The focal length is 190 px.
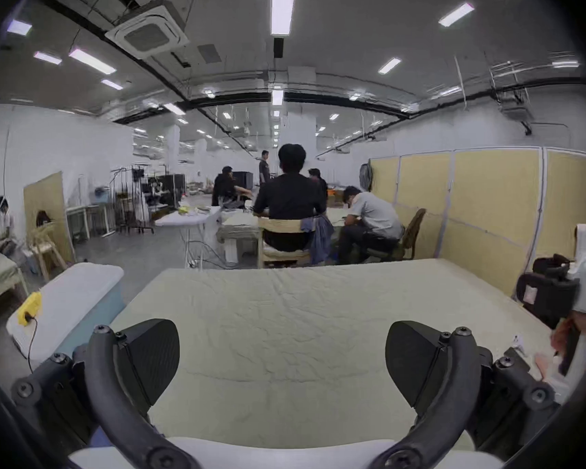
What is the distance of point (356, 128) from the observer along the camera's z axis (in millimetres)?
7502

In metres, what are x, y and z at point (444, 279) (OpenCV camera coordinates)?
(0.914, 0.281, 0.924)

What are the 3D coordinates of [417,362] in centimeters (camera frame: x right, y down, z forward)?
(6.5, 6.6, 7.3)

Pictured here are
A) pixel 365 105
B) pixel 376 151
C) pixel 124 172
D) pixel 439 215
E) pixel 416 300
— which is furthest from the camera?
pixel 365 105

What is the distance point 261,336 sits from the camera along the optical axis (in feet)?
2.019

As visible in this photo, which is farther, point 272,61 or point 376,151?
point 272,61

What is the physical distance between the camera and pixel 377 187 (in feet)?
9.772

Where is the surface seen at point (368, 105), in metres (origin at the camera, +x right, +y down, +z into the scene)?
(2.697, -4.477, 5.516)

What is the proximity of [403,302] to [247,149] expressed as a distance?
794.4cm

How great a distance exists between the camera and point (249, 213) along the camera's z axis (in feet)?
9.027

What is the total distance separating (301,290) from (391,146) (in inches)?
131.42

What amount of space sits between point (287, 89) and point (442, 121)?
18.185 feet

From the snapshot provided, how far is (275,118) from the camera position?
6813 millimetres

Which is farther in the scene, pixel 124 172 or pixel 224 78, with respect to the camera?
pixel 224 78

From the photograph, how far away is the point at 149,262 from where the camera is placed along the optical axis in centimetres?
214.5

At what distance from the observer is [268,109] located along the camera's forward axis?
658.1 centimetres

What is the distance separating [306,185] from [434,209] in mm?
1440

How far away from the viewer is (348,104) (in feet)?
17.906

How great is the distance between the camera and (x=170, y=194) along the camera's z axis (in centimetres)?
545.1

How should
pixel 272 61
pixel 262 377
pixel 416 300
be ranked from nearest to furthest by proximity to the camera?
pixel 262 377 < pixel 416 300 < pixel 272 61

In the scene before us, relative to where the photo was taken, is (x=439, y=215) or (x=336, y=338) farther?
(x=439, y=215)

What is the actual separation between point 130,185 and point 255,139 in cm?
505.0

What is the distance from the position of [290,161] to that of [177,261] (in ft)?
6.588
